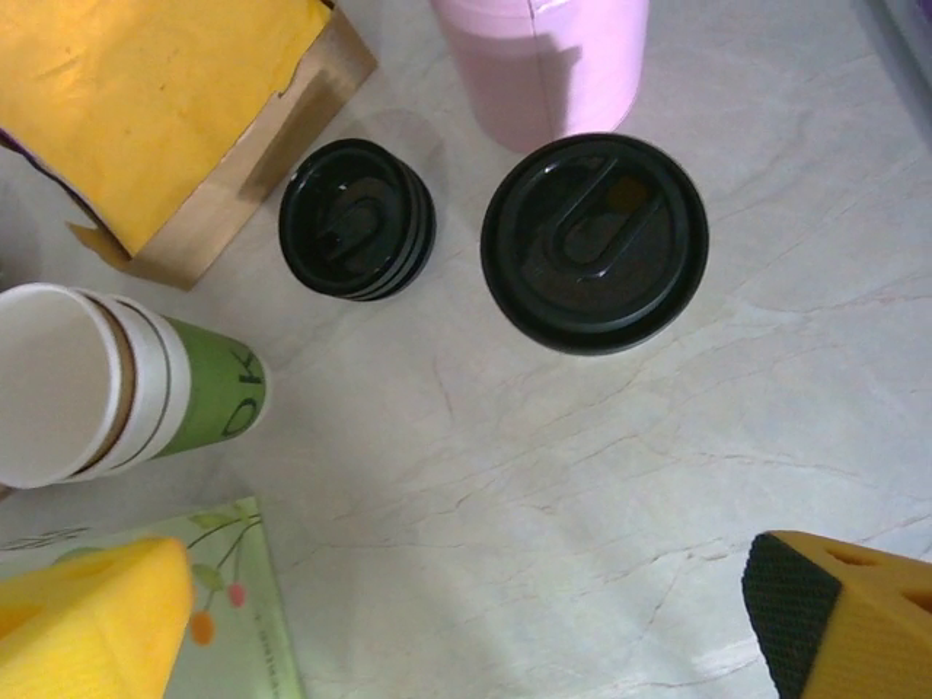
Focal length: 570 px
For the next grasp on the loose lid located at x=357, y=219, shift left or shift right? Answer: Pretty sure it's left.
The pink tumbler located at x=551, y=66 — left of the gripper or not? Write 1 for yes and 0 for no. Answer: 0
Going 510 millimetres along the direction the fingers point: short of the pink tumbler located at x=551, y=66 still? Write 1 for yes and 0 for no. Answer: 0
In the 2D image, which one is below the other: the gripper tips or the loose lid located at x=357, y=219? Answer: The gripper tips appear below the loose lid located at x=357, y=219 in the 2D image.
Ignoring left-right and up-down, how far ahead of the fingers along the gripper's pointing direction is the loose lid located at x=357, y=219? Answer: Something like 0.271 metres.
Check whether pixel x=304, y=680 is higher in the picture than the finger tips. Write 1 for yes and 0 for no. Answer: 0.
